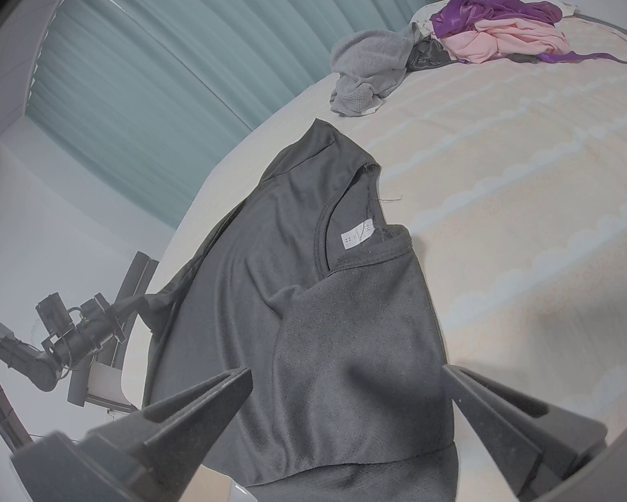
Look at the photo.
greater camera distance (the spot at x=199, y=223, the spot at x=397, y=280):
The spot at x=199, y=223.
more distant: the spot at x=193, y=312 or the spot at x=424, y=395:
The spot at x=193, y=312.
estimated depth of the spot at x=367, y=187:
208mm.
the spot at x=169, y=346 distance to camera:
340mm.
